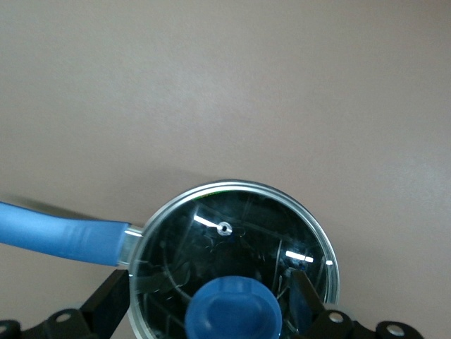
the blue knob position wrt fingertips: 13 millimeters to the right, then 18 millimeters down, then 10 millimeters back
